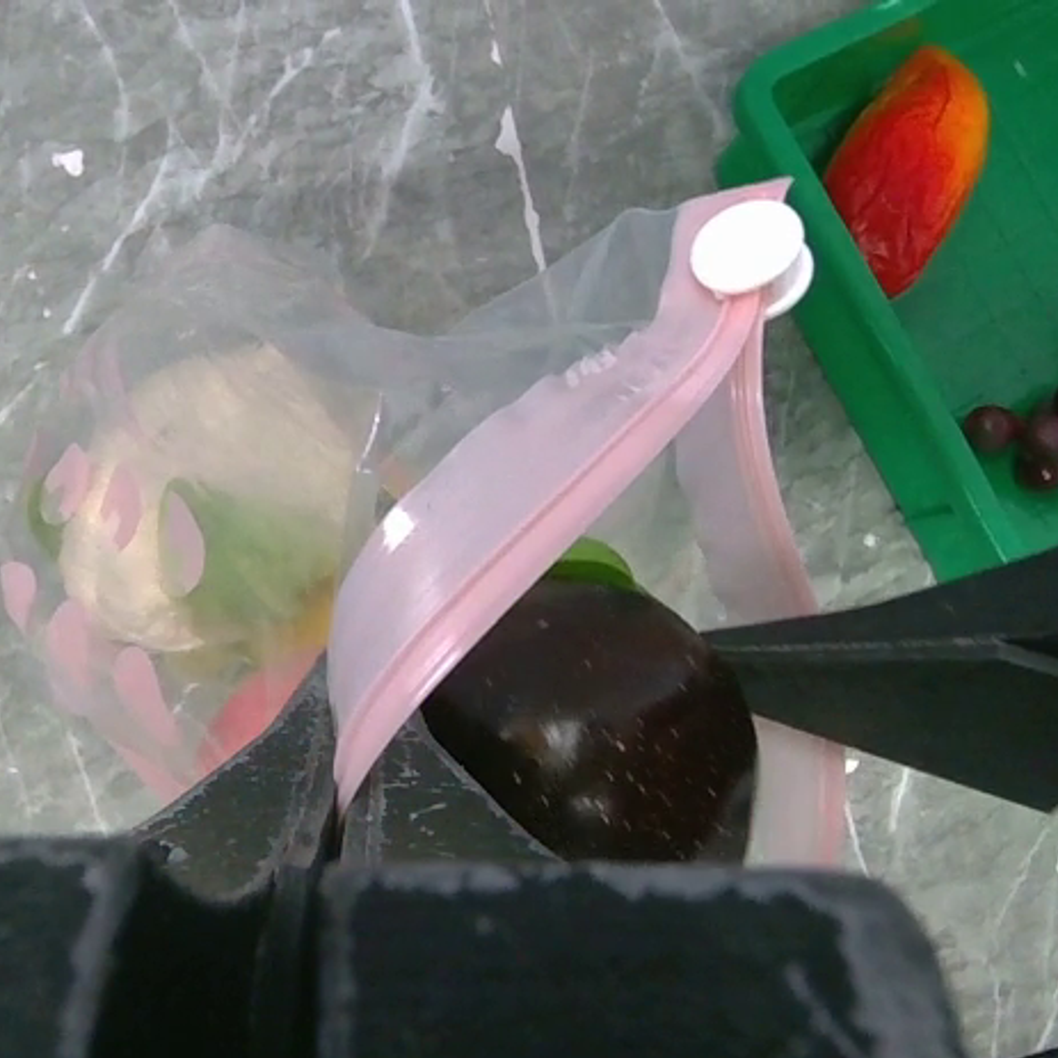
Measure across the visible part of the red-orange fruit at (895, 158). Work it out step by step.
Physical span: about 5.3 cm
Opposite edges: (850, 128), (965, 205)
Apparent span = sqrt((965 - 850)^2 + (205 - 128)^2) = 138 px
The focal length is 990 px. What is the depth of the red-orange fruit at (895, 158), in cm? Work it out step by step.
Depth = focal length * physical span / apparent span = 990 * 5.3 / 138 = 38.0 cm
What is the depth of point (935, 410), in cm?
35.5
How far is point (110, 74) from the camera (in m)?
0.392
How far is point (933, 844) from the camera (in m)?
0.409
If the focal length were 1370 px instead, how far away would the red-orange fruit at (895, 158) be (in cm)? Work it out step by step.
Depth = focal length * physical span / apparent span = 1370 * 5.3 / 138 = 52.6 cm
